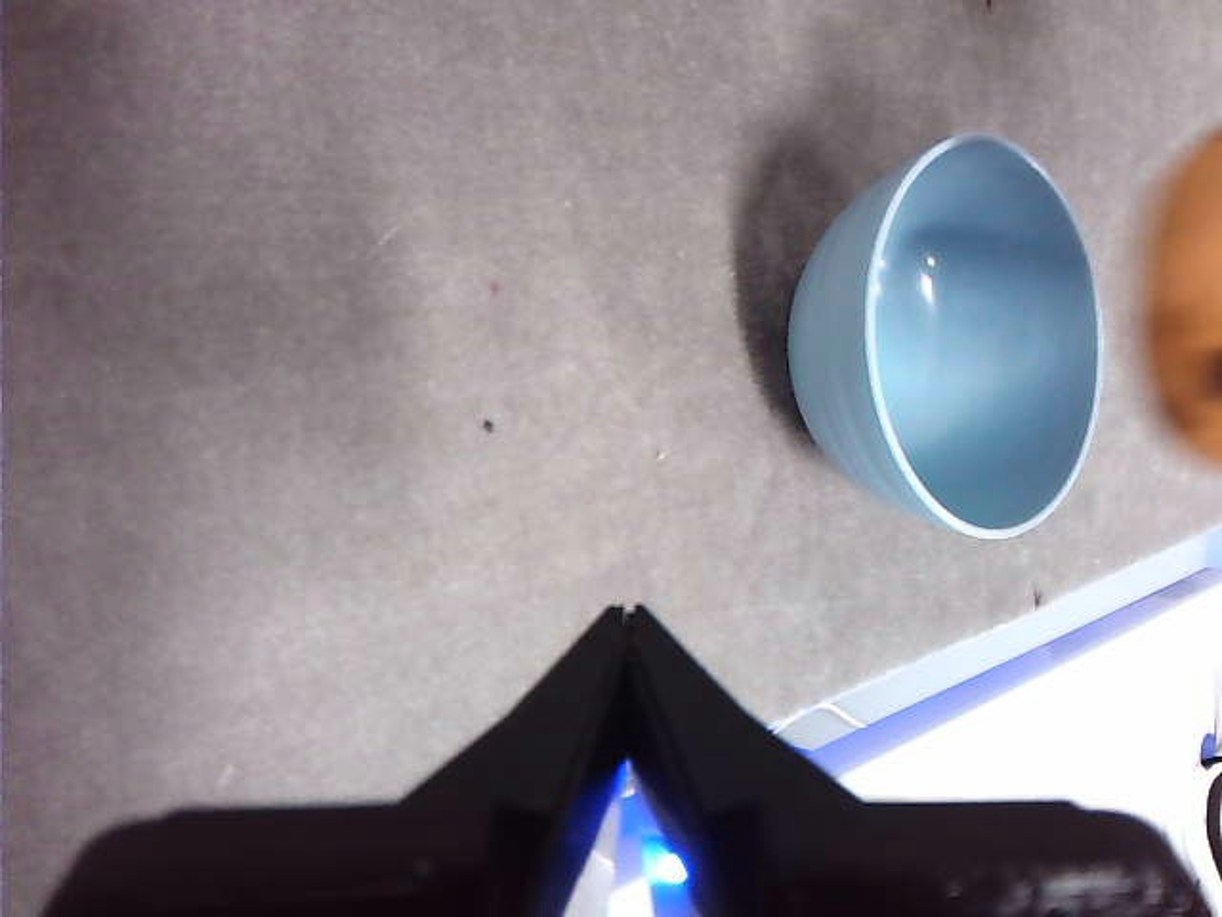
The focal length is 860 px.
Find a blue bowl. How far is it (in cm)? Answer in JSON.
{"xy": [944, 323], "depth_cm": 32.5}
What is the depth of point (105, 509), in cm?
17.9
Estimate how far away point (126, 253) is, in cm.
18.1
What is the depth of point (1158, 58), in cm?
43.7
